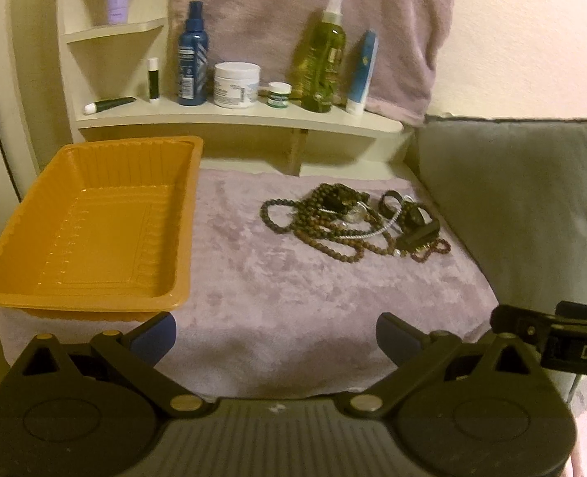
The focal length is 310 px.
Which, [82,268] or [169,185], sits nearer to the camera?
[82,268]

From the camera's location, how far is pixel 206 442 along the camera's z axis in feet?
0.15

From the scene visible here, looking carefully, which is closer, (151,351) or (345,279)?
(151,351)

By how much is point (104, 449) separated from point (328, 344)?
257 mm

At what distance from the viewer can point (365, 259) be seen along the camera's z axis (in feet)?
1.17

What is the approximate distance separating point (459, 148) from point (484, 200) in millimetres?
98

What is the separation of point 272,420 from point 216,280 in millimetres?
257

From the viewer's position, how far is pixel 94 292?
0.859ft

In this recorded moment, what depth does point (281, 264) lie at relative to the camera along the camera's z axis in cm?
32.9

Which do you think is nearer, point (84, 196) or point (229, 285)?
point (229, 285)

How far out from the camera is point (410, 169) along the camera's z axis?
56.5 cm

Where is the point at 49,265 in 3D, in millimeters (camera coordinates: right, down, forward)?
(-279, 31, 268)

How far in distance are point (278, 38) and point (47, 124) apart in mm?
440

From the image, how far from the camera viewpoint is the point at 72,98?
1.014 ft

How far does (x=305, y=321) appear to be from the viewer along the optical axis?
0.930ft

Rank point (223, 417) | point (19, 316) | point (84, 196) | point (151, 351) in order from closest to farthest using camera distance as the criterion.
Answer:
point (223, 417), point (151, 351), point (19, 316), point (84, 196)

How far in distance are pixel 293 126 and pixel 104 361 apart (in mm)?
384

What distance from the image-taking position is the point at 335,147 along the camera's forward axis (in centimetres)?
53.4

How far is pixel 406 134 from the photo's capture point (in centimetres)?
52.6

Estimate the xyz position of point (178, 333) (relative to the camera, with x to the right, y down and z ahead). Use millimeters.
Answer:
(-104, 87, 256)

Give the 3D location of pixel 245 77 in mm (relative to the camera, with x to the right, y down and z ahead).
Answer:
(-62, -216, 367)

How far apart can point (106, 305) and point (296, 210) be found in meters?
0.27

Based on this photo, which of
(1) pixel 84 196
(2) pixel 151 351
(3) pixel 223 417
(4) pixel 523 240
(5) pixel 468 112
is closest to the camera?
(3) pixel 223 417
